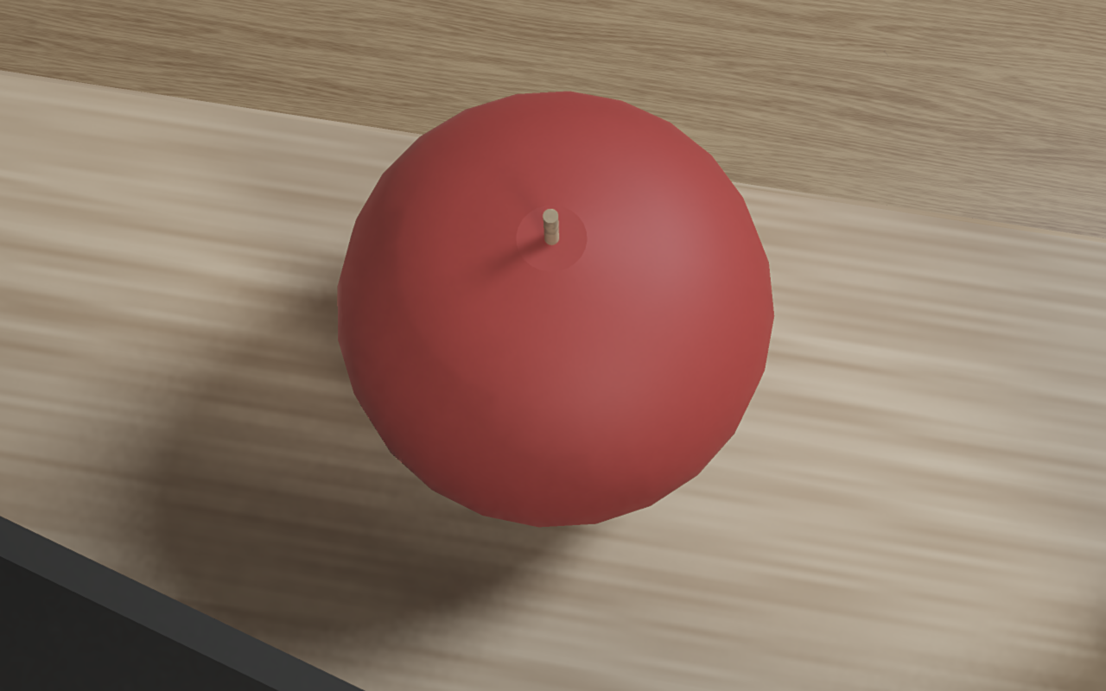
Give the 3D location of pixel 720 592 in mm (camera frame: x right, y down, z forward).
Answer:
(35, 52, 312)

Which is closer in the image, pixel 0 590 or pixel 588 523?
pixel 588 523

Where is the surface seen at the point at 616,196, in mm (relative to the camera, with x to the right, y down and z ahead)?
(11, -26, 256)

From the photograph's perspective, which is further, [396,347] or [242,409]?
[242,409]

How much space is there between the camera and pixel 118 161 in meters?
0.34

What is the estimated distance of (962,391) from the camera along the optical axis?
0.32 meters

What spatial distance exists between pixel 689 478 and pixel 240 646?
91 mm

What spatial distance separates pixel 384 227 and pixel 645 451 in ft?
0.20

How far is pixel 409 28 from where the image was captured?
42.14 inches

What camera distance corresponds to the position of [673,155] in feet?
0.88

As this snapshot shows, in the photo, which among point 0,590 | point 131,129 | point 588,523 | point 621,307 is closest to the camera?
point 621,307

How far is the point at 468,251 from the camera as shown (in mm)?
254

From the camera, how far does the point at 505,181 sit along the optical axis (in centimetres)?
25.7

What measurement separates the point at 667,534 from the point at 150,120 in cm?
15.3

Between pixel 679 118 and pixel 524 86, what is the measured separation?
0.11 meters

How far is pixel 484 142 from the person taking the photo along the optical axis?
0.866 feet

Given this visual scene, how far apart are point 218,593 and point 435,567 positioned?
0.152 ft

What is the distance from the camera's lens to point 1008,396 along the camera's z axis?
1.060 ft

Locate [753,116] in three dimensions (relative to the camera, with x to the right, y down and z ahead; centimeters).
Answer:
(14.1, -16.2, 104.6)

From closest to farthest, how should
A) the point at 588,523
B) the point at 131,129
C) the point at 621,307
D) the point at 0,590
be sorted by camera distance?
1. the point at 621,307
2. the point at 588,523
3. the point at 0,590
4. the point at 131,129

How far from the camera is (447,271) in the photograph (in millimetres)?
254

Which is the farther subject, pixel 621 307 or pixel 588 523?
pixel 588 523

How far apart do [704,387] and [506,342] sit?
0.04 m
